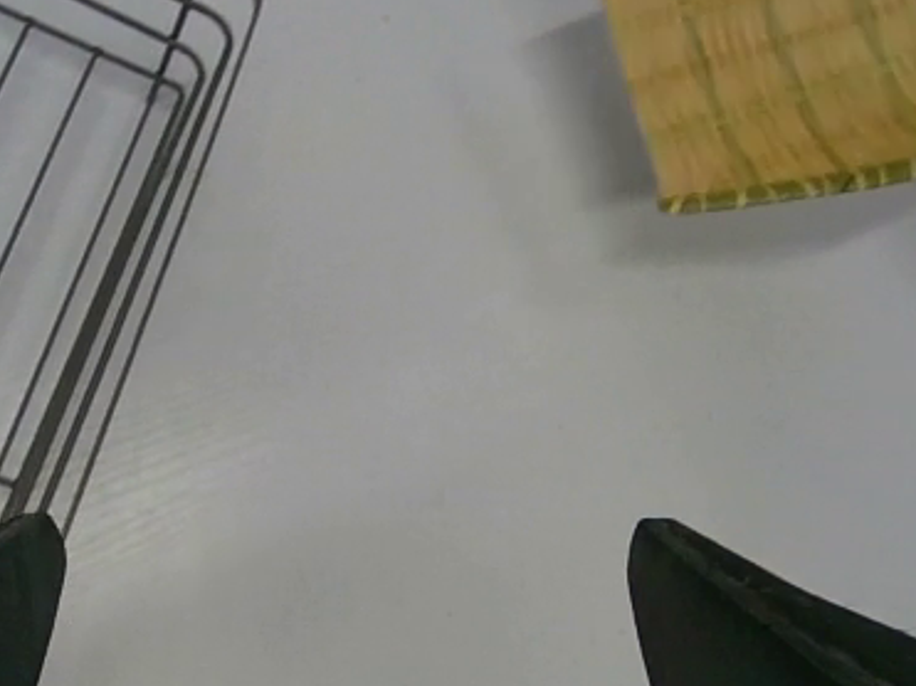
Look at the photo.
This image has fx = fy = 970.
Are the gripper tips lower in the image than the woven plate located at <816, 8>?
Yes.
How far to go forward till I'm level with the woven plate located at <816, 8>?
35.1 centimeters.
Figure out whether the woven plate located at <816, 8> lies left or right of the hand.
Right.
